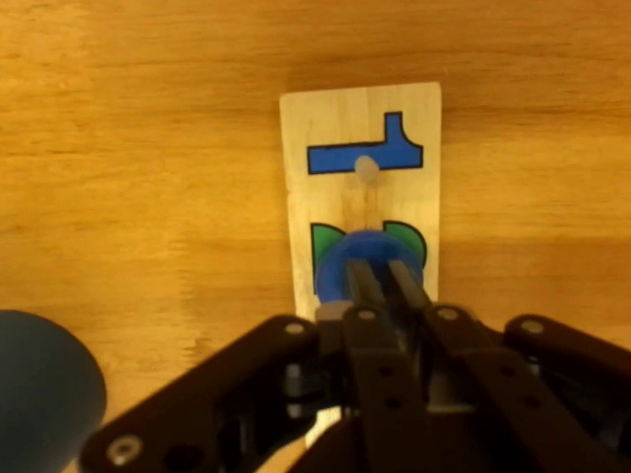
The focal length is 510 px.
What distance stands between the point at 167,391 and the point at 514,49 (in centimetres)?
15.7

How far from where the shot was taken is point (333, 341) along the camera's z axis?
0.13 meters

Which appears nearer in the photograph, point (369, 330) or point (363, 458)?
point (363, 458)

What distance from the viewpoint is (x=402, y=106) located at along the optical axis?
0.18 meters

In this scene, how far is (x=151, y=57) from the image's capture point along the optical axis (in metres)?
0.18

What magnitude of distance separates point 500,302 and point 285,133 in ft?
0.36

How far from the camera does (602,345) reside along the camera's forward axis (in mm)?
117

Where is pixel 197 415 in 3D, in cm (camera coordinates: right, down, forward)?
(-2.1, 3.2, 9.0)

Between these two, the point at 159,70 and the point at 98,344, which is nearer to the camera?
the point at 159,70

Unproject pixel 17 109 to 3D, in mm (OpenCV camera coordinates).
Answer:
(-109, -47, 182)

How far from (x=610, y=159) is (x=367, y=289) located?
0.11 metres

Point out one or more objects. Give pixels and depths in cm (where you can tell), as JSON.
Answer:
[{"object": "flat pale-wood stand", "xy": [333, 198], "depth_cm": 18.8}, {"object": "round blue ring", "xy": [361, 246]}]

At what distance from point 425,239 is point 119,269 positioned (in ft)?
0.40

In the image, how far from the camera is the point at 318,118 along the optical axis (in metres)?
0.18

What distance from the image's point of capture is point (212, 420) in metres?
0.09

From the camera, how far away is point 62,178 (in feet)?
0.63

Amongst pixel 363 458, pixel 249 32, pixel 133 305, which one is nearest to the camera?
pixel 363 458

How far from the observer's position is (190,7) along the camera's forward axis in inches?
6.80
